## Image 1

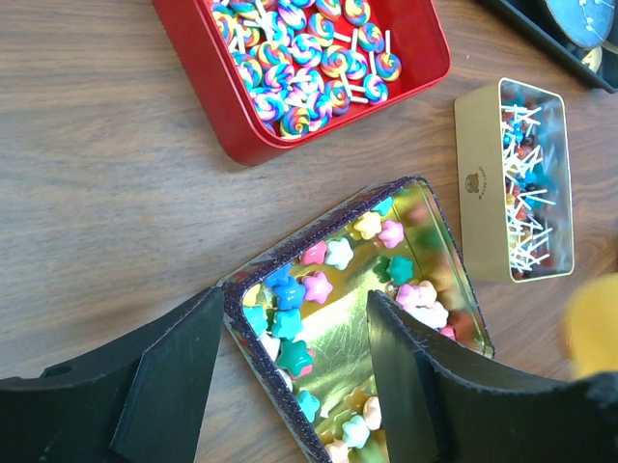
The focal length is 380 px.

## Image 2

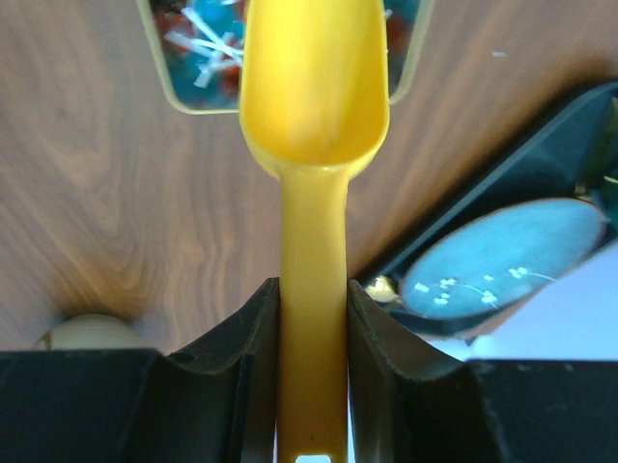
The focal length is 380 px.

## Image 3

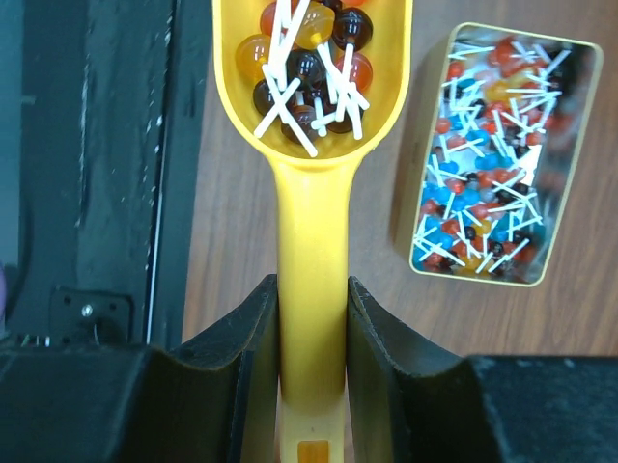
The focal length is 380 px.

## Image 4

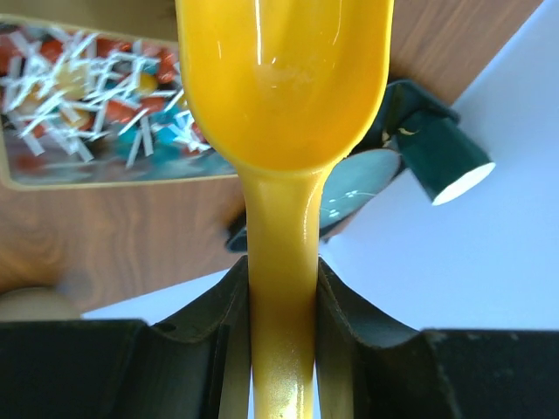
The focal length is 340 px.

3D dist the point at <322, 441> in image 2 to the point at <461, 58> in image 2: 0.233 m
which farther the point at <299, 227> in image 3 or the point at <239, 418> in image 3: The point at <299, 227> in image 3
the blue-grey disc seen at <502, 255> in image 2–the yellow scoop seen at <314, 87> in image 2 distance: 0.372 m
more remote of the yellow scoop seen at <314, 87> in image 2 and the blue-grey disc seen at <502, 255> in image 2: The blue-grey disc
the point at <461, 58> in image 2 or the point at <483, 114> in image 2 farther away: The point at <483, 114> in image 2
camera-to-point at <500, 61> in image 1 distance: 0.426 m
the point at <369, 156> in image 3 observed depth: 0.334 m
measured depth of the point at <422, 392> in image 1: 0.077 m
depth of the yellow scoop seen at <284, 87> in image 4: 0.102 m
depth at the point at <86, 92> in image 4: 0.212 m
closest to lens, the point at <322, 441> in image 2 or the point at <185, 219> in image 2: The point at <322, 441> in image 2
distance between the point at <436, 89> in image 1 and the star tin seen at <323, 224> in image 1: 0.209 m
